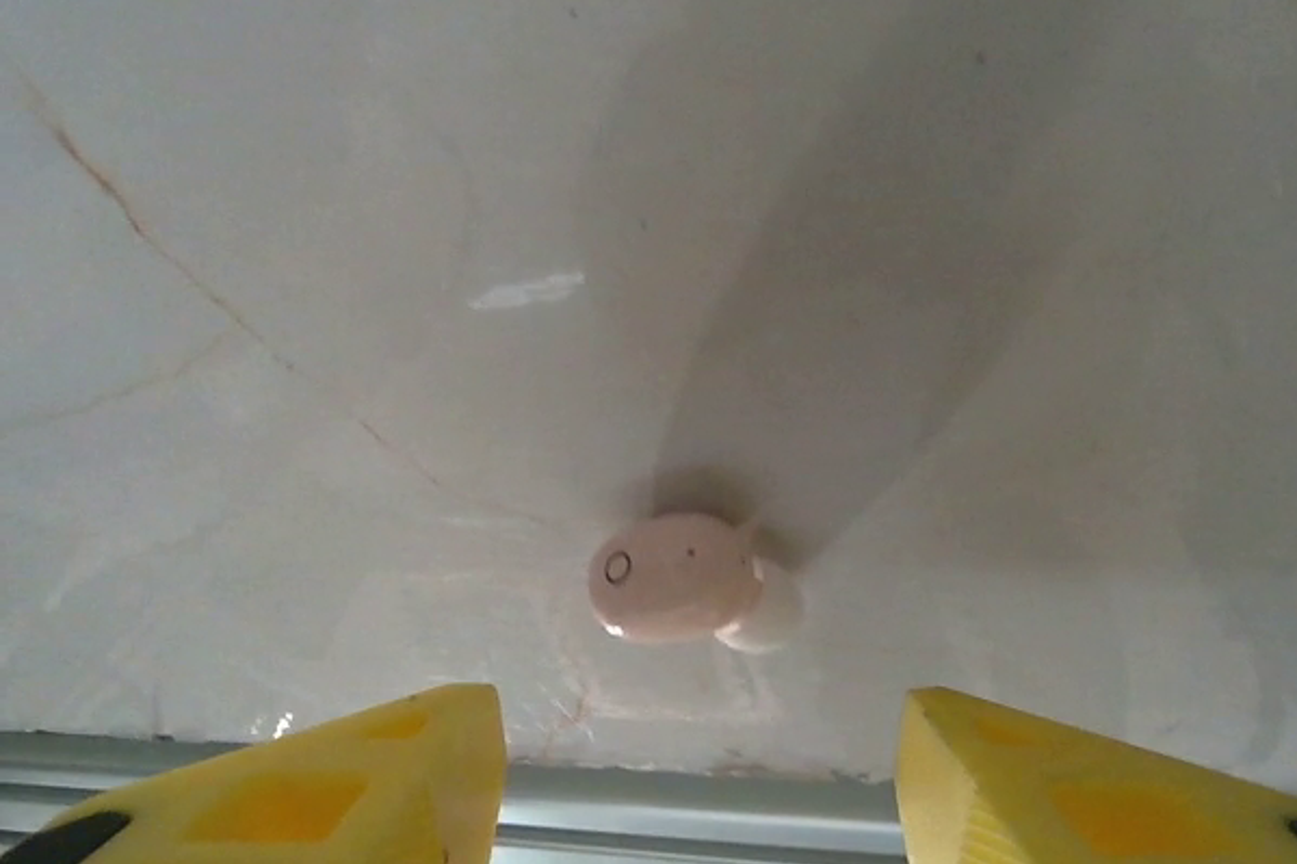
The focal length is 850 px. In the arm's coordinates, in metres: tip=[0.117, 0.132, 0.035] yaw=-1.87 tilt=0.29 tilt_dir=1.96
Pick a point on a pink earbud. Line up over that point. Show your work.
Pink earbud: pixel (676, 577)
Where the gripper would land: (727, 623)
Offset right in the picture ~ -0.006 m
Offset up in the picture ~ 0.006 m
Picture right, in the arm's axes = (cos(yaw), sin(yaw)) = (cos(-1.87), sin(-1.87)) = (-0.295, -0.956)
Picture up, in the arm's axes = (-sin(yaw), cos(yaw)) = (0.956, -0.295)
Move = offset right * picture right + offset up * picture up = -0.006 * (-0.295, -0.956) + 0.006 * (0.956, -0.295) = (0.008, 0.004) m
Goal = tip + move = (0.117, 0.132) + (0.008, 0.004) = (0.125, 0.136) m
Length of the move = sqrt(0.008**2 + 0.004**2) = 0.009 m
Lined up before moving (within 0.02 m)? 0.009 < 0.02, so yes
